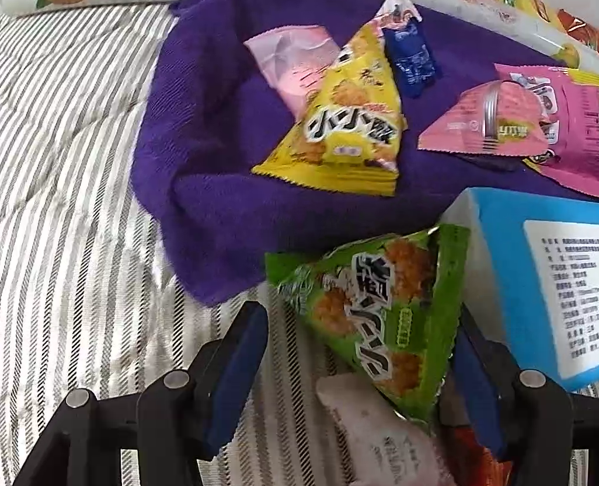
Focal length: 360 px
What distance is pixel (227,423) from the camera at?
Its depth is about 79 mm.

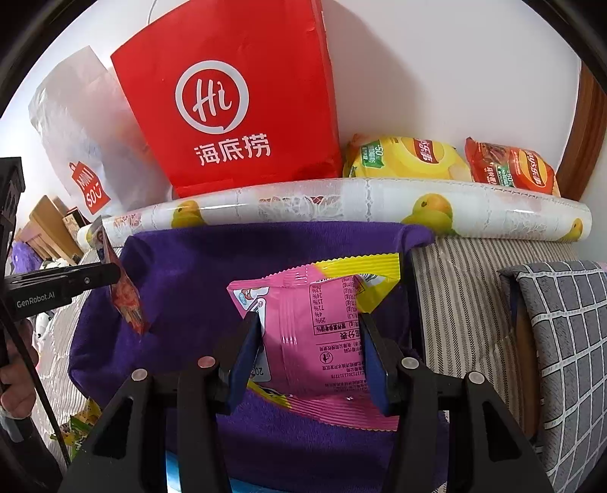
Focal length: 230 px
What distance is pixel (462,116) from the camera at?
Its depth is about 239 mm.

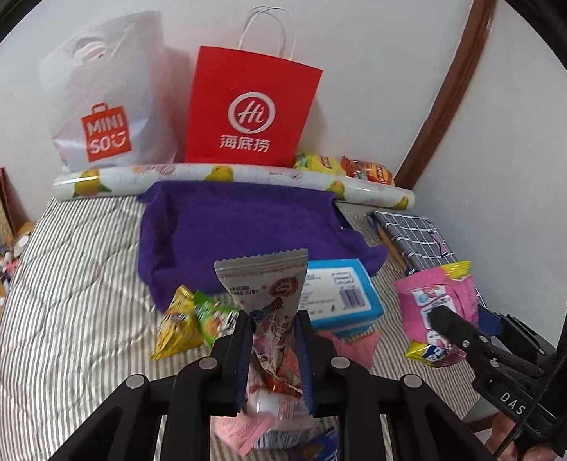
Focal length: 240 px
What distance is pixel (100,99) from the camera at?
Its depth is about 256 mm.

